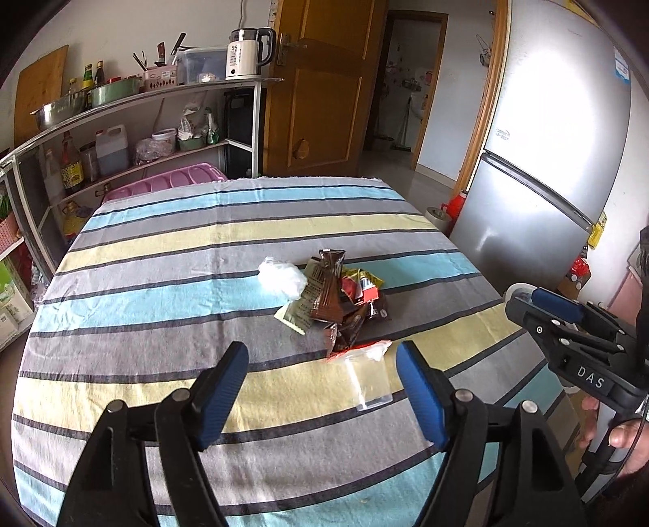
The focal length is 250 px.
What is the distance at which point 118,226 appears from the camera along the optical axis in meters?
0.28

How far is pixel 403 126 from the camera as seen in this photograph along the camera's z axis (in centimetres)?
310.0

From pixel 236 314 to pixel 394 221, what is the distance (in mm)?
268

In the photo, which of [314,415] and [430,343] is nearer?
[314,415]

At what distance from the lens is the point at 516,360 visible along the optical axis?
0.19m

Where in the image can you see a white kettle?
(247, 53)

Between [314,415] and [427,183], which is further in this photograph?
[427,183]

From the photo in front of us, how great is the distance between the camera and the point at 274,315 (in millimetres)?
209

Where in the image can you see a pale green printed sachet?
(294, 318)

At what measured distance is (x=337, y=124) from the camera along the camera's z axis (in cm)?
130.0

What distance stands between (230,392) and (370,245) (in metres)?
0.26

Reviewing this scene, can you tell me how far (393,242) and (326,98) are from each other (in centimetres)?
125.0

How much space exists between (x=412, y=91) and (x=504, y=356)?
4.00 metres

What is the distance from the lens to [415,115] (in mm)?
2921

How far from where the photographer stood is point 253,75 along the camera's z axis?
27.30 inches

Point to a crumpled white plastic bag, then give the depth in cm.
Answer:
(282, 278), 20.1 cm

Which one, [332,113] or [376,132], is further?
[376,132]

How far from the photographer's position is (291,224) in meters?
0.32

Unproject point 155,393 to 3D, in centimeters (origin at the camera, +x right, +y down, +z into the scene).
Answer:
(-12.1, 8.4, 13.9)

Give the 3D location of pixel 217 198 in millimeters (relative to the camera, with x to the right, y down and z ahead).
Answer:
(-163, -126, 353)
